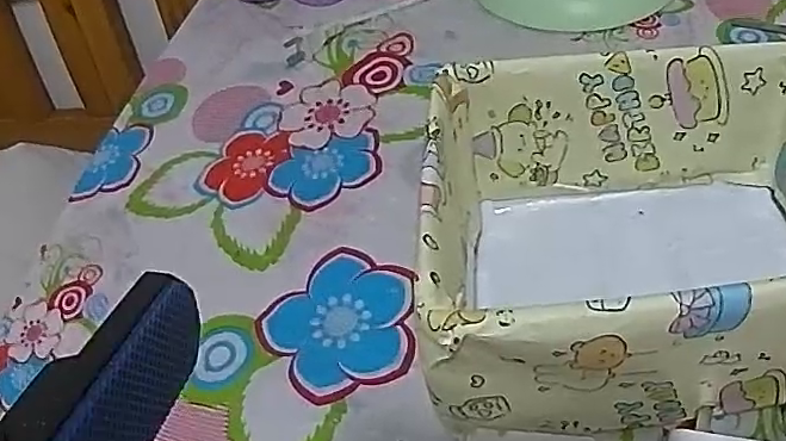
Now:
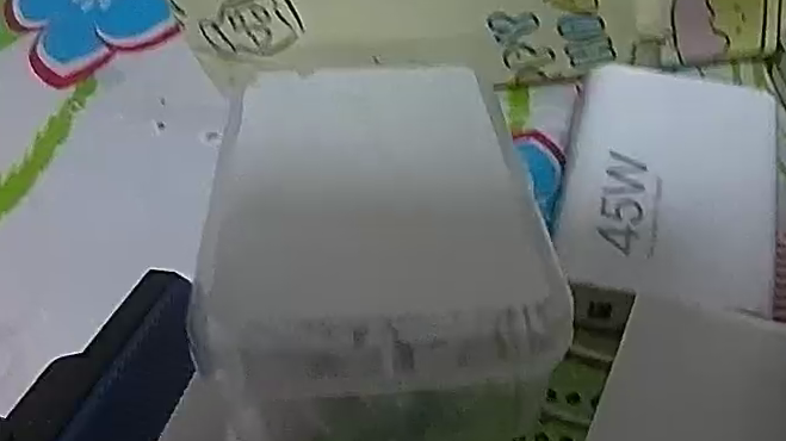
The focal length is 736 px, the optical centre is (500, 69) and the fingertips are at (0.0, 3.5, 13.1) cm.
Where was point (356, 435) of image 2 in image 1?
out of view
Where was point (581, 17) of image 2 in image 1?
[667, 402]
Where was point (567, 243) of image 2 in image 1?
out of view
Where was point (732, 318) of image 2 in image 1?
out of view
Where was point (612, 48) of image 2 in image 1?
[684, 412]
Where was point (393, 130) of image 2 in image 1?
out of view
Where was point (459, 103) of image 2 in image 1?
out of view
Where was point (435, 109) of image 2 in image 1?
out of view
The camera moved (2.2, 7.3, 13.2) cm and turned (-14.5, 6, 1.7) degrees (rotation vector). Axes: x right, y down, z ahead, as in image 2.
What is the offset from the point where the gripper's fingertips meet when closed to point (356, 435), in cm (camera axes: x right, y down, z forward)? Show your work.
Match in image 1: out of view, so can't triangulate
Depth by eye ≈ 11.9 cm
Right of the camera ≈ -2.6 cm
Down from the camera ≈ 6.6 cm
From the fingertips = (right, down, depth) - fingertips = (-2.6, 6.6, 11.9) - (0.0, 3.5, 13.1) = (-2.6, 3.1, -1.2) cm
Would closing now pinch that exact spot? no
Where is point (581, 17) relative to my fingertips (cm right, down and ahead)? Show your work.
Match in image 1: (667, 402)
Lens distortion: too large to triangulate
Depth by eye ≈ 17.2 cm
Right of the camera = (x - centre x) × depth / focal length = (581 - 500) × 17.2 / 736 = 1.9 cm
Down from the camera = (y - centre y) × depth / focal length = (17 - 69) × 17.2 / 736 = -1.2 cm
From the fingertips = (right, down, depth) - fingertips = (1.9, -1.2, 17.2) - (0.0, 3.5, 13.1) = (1.9, -4.7, 4.1) cm
Would closing now pinch that exact spot? no
